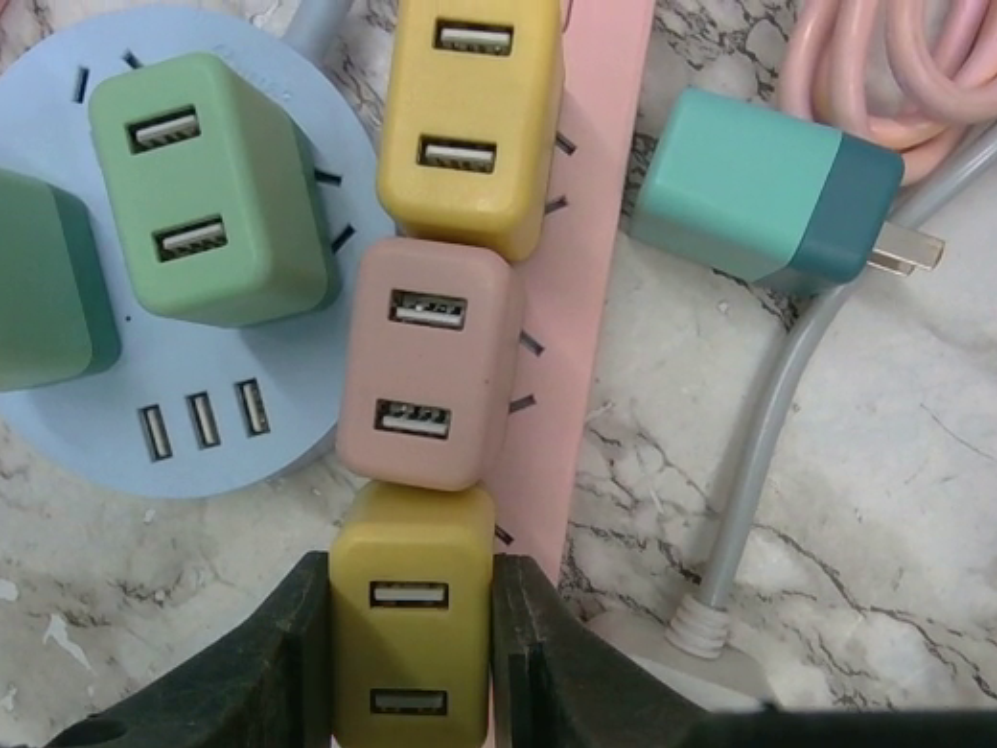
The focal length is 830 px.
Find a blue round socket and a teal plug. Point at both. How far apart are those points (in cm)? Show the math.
Blue round socket: pixel (263, 369), depth ≈ 18.4 cm
Teal plug: pixel (765, 196), depth ≈ 15.7 cm
Offset across the image ≈ 10.5 cm
Depth offset = 18.4 - 15.7 = 2.7 cm
Straight-line distance = √(offset across the image² + depth offset²) = √(10.5² + 2.7²) = 10.8 cm
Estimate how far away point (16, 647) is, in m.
0.23
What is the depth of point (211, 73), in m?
0.13
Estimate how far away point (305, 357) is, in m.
0.18
